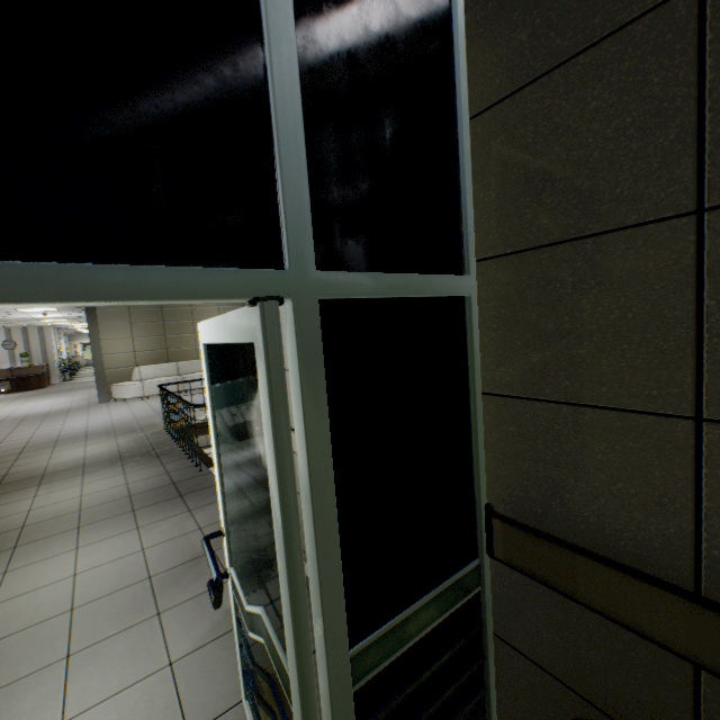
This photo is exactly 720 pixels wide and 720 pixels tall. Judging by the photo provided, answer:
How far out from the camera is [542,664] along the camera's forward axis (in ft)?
4.21

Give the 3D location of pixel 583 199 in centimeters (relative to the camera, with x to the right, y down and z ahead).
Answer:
(63, -45, 101)

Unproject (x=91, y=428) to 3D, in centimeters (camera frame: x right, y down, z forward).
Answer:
(-636, 161, 853)

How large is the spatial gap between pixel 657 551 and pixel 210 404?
5.49ft

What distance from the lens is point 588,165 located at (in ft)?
3.25

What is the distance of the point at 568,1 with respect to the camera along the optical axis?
3.22 feet

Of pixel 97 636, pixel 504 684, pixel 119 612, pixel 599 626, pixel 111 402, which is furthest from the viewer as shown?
pixel 111 402

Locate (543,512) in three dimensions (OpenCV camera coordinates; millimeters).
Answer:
(620, 514, 1214)

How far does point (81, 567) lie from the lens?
124 inches

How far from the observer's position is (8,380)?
55.7 ft

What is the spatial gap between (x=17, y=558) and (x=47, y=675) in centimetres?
183

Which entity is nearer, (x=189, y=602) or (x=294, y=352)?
(x=294, y=352)

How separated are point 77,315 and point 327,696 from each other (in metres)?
19.0

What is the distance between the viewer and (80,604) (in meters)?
2.69

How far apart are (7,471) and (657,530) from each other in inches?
325

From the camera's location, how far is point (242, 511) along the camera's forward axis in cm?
138

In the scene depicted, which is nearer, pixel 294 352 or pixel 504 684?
pixel 294 352

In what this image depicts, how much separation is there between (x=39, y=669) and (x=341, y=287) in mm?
3039

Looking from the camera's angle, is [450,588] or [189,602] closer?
[450,588]

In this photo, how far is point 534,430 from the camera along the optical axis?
1.21 meters

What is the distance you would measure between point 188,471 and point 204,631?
10.6 ft

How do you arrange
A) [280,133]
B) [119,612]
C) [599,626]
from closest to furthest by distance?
[280,133], [599,626], [119,612]

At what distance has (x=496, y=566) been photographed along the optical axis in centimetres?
139
